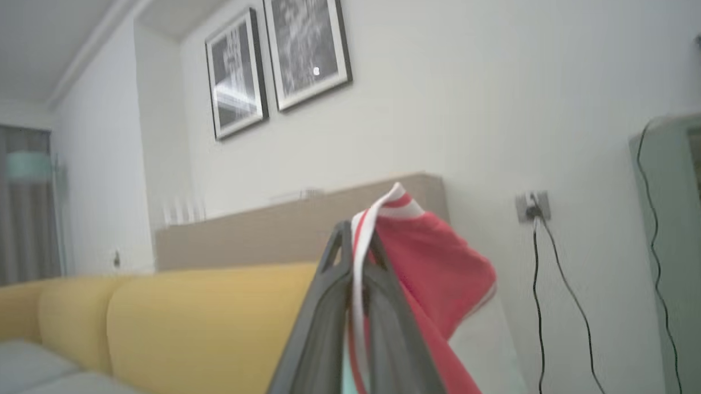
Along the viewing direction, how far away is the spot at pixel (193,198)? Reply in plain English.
The spot at pixel (193,198) is at a depth of 1.648 m.
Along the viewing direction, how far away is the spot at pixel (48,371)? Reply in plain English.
The spot at pixel (48,371) is at a depth of 0.993 m.
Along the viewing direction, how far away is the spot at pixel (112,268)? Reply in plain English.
The spot at pixel (112,268) is at a depth of 1.764 m.
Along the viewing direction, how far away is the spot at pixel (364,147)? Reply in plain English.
The spot at pixel (364,147) is at a depth of 1.122 m.
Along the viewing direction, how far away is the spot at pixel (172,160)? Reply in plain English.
The spot at pixel (172,160) is at a depth of 1.647 m.
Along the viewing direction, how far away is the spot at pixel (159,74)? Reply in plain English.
The spot at pixel (159,74) is at a depth of 1.669 m.
